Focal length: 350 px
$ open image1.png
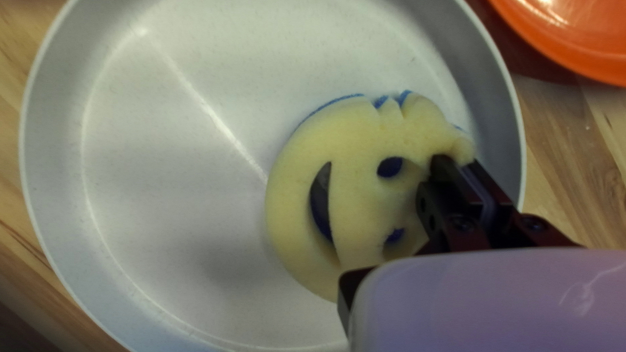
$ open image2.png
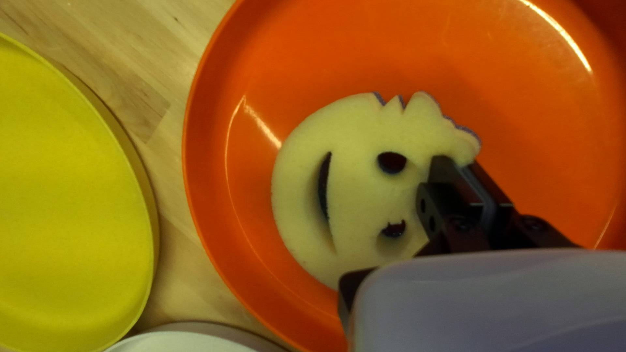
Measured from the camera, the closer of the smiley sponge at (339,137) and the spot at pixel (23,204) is the smiley sponge at (339,137).
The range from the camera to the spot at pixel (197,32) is 0.202 metres.
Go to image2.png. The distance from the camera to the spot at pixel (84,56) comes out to 0.220 metres.
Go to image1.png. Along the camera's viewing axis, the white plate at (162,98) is 0.179 metres out.
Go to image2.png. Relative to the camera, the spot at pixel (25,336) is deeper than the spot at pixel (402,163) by 0.125 metres.
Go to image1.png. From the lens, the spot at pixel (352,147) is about 0.154 metres away.
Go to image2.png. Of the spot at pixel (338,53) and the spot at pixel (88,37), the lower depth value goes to the spot at pixel (338,53).
